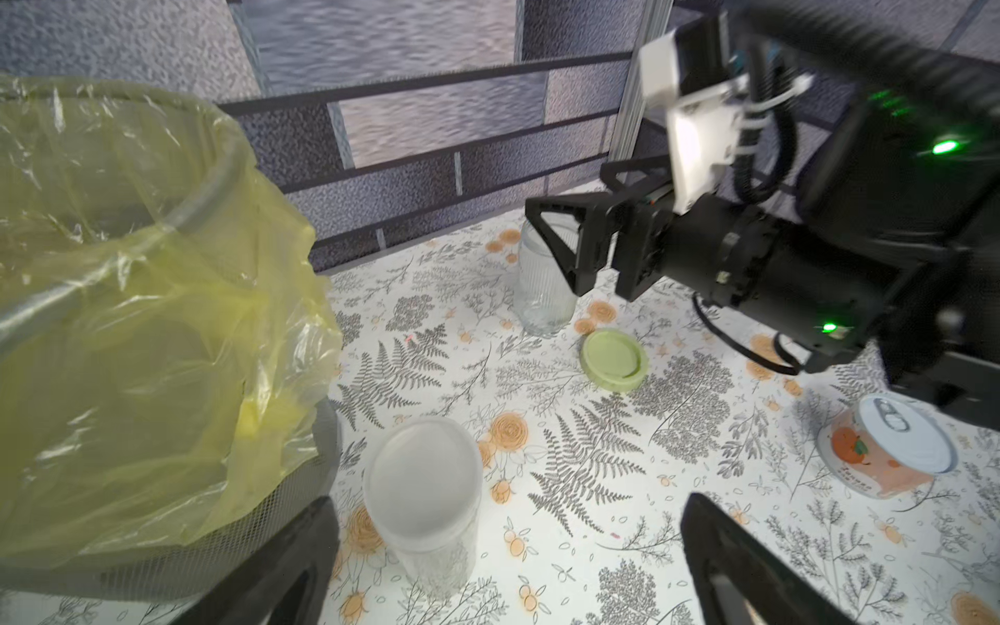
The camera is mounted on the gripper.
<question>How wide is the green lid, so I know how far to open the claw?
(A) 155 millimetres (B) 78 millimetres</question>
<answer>B</answer>
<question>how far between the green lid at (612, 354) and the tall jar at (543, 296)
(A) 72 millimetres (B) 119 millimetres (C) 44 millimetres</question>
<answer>B</answer>
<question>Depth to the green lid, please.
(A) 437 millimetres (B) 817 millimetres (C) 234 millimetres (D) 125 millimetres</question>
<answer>A</answer>
